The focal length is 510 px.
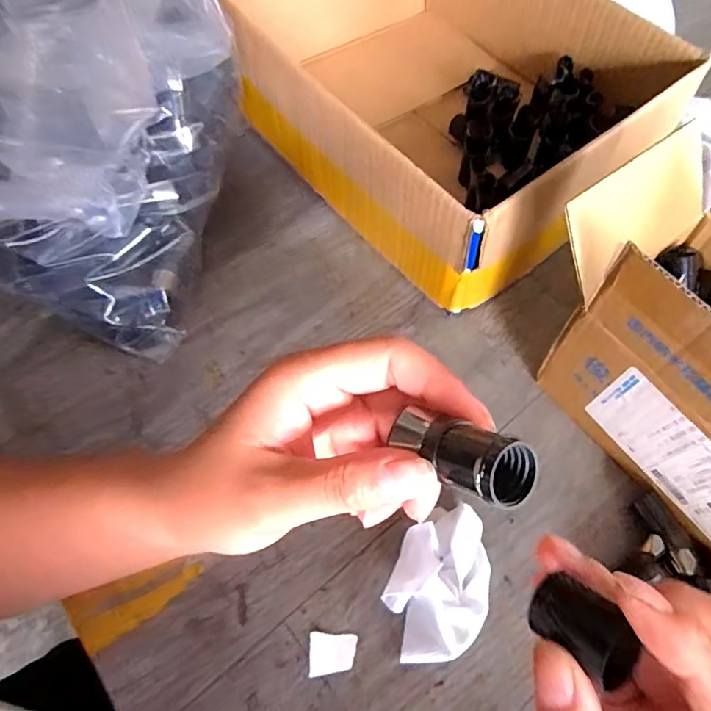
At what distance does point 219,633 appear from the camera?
31.1 cm

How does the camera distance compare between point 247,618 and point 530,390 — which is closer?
point 247,618

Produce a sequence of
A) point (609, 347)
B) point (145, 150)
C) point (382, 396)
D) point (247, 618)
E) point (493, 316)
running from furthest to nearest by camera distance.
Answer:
point (493, 316), point (145, 150), point (247, 618), point (609, 347), point (382, 396)

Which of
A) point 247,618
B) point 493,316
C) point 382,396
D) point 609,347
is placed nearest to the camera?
point 382,396

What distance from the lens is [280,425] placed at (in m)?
0.19

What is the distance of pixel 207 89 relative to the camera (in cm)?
39.0

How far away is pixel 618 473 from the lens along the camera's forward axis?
331 mm

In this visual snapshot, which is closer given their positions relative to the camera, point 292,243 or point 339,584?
point 339,584

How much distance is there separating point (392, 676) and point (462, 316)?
252 millimetres

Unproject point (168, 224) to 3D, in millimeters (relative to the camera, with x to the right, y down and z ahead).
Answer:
(-129, -93, 381)

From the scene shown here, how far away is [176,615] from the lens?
0.32 m

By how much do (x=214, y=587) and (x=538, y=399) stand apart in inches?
9.90

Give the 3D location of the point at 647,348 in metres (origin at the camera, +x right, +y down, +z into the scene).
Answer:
(0.157, -0.004, 0.251)

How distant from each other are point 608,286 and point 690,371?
0.194 ft

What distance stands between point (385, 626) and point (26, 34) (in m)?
0.41

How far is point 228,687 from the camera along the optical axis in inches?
11.71

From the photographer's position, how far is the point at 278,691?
0.963 feet

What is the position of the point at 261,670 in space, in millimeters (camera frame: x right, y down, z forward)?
(-52, 182, 299)

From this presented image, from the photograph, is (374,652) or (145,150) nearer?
(374,652)

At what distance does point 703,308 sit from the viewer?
8.14 inches

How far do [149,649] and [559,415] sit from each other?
30.1 centimetres

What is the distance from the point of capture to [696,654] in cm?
12.1

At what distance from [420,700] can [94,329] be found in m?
0.32
